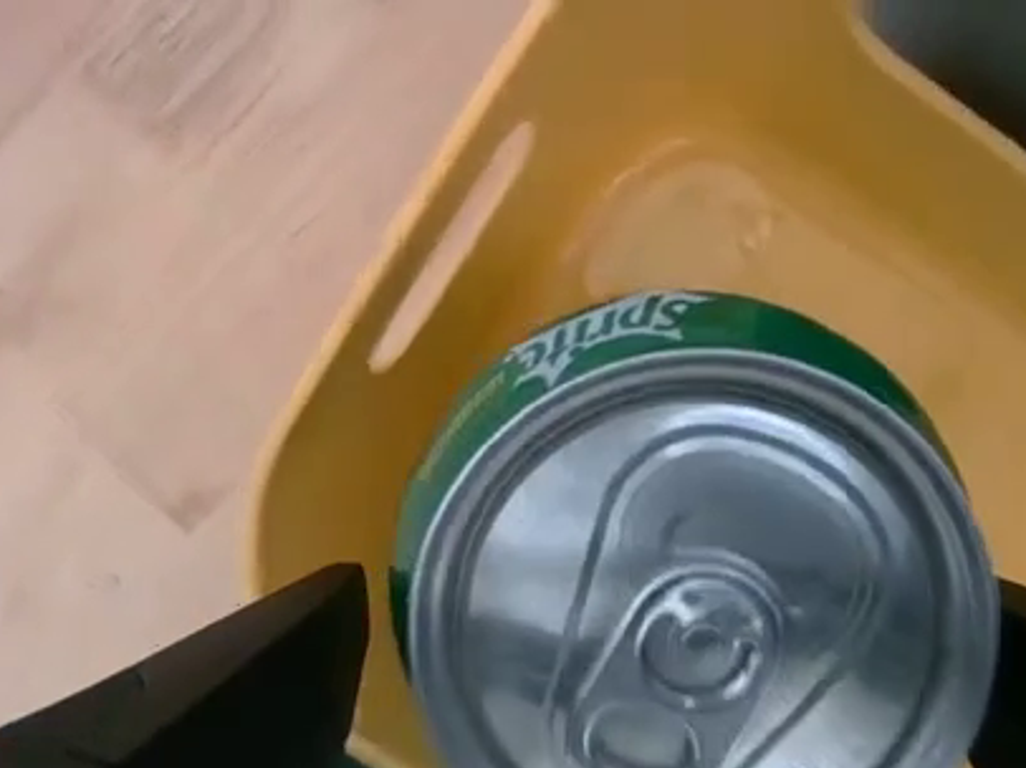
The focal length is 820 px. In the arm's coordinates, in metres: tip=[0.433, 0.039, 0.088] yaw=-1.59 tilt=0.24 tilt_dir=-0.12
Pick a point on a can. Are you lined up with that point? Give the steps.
Can: at (696, 582)
Going straight down, the gripper lands at: (646, 604)
Offset right in the image ≈ 0.002 m
Offset up in the image ≈ 0.010 m
Image right, in the arm's axes = (cos(yaw), sin(yaw)) = (cos(-1.59), sin(-1.59)) = (-0.019, -1.000)
Image up, in the arm's axes = (-sin(yaw), cos(yaw)) = (1.000, -0.019)
Move = offset right * image right + offset up * image up = 0.002 * (-0.019, -1.000) + 0.010 * (1.000, -0.019) = (0.010, -0.002) m
New position = tip + move = (0.433, 0.039) + (0.010, -0.002) = (0.443, 0.037) m
Distance to move = sqrt(0.010^2 + (-0.002)^2) = 0.010 m
Lined up (within 0.02 m)? 0.010 < 0.02, so yes
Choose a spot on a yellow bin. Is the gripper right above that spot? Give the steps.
Yellow bin: at (701, 142)
Going straight down, the gripper lands at: (646, 604)
Offset right in the image ≈ 0.022 m
Offset up in the image ≈ 0.083 m
Image right, in the arm's axes = (cos(yaw), sin(yaw)) = (cos(-1.59), sin(-1.59)) = (-0.019, -1.000)
Image up, in the arm's axes = (-sin(yaw), cos(yaw)) = (1.000, -0.019)
Move = offset right * image right + offset up * image up = 0.022 * (-0.019, -1.000) + 0.083 * (1.000, -0.019) = (0.083, -0.024) m
New position = tip + move = (0.433, 0.039) + (0.083, -0.024) = (0.516, 0.015) m
Distance to move = sqrt(0.083^2 + (-0.024)^2) = 0.086 m
Lined up (within 0.02 m)? 0.086 >= 0.02, so no
